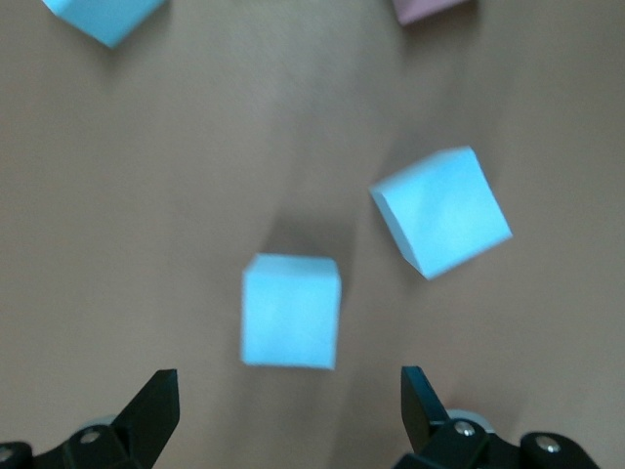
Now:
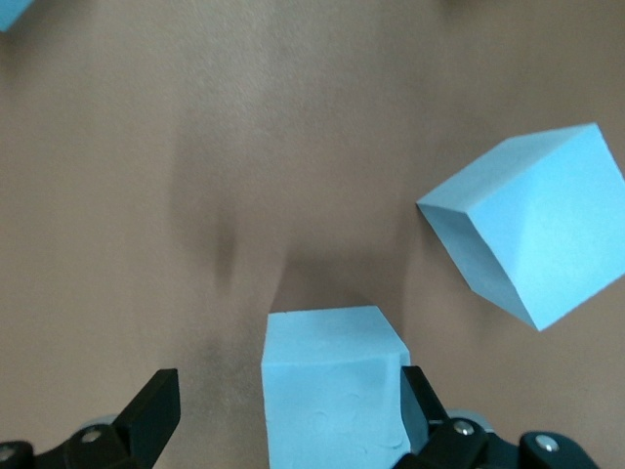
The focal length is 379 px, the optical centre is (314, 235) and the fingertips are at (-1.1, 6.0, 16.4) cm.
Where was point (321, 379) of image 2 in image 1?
[282, 289]
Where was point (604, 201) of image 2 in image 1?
[475, 200]
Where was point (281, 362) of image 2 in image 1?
[257, 274]
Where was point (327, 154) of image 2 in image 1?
[311, 149]
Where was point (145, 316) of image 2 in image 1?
[175, 246]
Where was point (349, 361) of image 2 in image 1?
[303, 281]
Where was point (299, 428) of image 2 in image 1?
[266, 321]
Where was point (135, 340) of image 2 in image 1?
[166, 263]
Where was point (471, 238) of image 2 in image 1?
[391, 215]
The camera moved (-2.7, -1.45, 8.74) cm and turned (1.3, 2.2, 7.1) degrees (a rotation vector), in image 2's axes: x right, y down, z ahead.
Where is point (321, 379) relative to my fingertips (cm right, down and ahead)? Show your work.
In image 1: (282, 289)
Lens distortion: small
Corrected for the turn = (282, 289) rotated by (-1.3, -2.2, -7.1) degrees = (275, 302)
Parallax in y = 302 - 379 = -77 px
Pixels from centre = 302 - 235 = 67 px
Depth = (focal length · move down - pixels from centre · move ahead) / parallax = (379 · (-1.45) - 67 · 8.74) / (-77) = (-549.55 - 585.58) / (-77) = -1135.13 / (-77) = 14.7 cm
Right of the camera = (x - centre x) · depth / focal length = (321 - 314) · 14.7 / 379 = 0.3 cm
Down from the camera = (y - centre y) · depth / focal length = (379 - 235) · 14.7 / 379 = 5.6 cm
Offset = (right, down, depth) - fingertips = (0.3, 5.6, 14.7) - (-1.1, 6.0, 16.4) = (1.4, -0.4, -1.7) cm
Would the fingertips close on that exact spot? yes
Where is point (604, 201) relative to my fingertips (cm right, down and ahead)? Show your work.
In image 1: (475, 200)
Lens distortion: small
Corrected for the turn = (475, 200) rotated by (-1.3, -2.2, -7.1) degrees = (453, 191)
Parallax in x = 453 - 604 = -151 px
Pixels from centre = 453 - 314 = 139 px
Depth = (focal length · move right - pixels from centre · move ahead) / parallax = (379 · (-2.7) - 139 · 8.74) / (-151) = (-1023.3 - 1214.86) / (-151) = -2238.16 / (-151) = 14.8 cm
Right of the camera = (x - centre x) · depth / focal length = (604 - 314) · 14.8 / 379 = 11.3 cm
Down from the camera = (y - centre y) · depth / focal length = (201 - 235) · 14.8 / 379 = -1.3 cm
Offset = (right, down, depth) - fingertips = (11.3, -1.3, 14.8) - (-1.1, 6.0, 16.4) = (12.4, -7.3, -1.6) cm
Would the fingertips close on that exact spot? no
